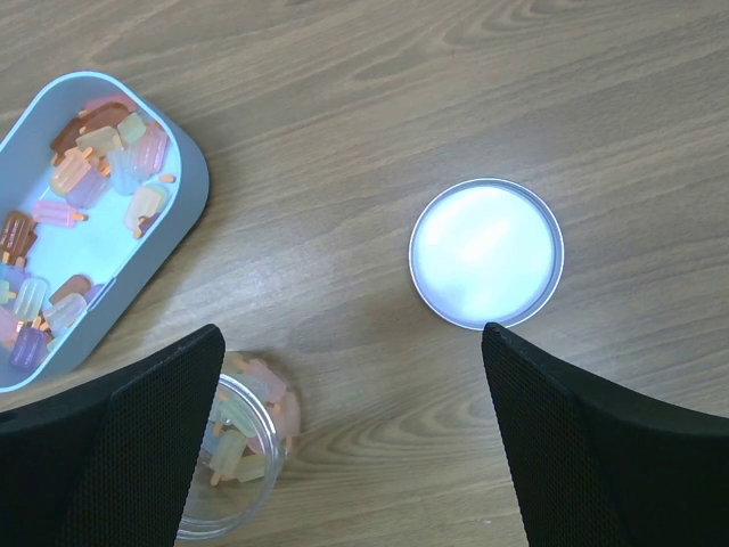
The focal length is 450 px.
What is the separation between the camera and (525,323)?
0.260 meters

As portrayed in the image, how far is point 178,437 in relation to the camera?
0.115 meters

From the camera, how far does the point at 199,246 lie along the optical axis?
11.11 inches

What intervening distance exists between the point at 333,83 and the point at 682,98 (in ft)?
0.659

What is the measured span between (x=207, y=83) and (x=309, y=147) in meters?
0.078

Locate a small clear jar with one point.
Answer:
[228, 501]

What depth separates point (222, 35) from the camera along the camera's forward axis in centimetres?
27.9

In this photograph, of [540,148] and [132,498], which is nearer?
[132,498]

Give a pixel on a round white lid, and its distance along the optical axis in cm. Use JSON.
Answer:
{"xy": [486, 253], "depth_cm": 26.0}

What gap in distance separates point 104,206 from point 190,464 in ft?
0.728

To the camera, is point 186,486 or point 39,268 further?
point 39,268

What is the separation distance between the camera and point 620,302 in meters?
0.255

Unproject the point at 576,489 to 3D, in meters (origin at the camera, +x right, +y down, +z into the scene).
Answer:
(0.039, 0.040, 0.082)

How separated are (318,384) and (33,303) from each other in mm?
191

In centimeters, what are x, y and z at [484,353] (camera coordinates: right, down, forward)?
(3.9, 2.6, 14.9)

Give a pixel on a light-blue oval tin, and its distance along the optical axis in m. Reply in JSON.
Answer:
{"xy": [183, 194], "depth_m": 0.245}

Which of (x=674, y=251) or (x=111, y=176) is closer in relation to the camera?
(x=674, y=251)

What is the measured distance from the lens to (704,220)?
0.817 ft

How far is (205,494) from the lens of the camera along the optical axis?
0.927 feet

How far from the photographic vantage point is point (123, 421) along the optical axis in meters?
0.090
